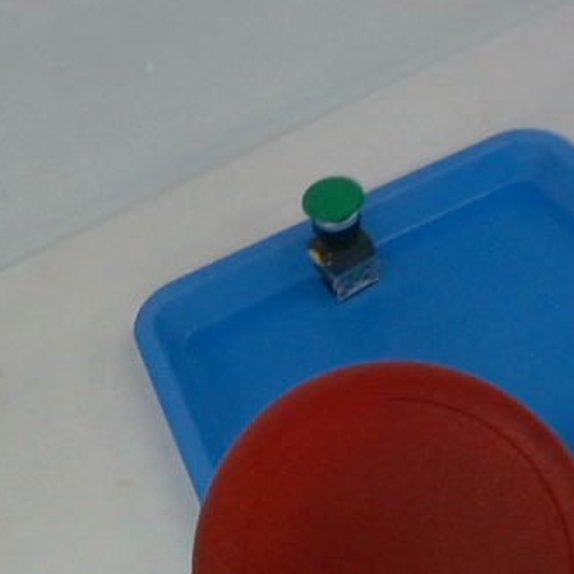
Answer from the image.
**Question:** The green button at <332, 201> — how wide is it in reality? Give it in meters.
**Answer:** about 0.037 meters

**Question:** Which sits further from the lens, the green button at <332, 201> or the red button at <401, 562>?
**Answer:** the green button

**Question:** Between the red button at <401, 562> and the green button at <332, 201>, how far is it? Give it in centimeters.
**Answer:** about 37.3 centimeters

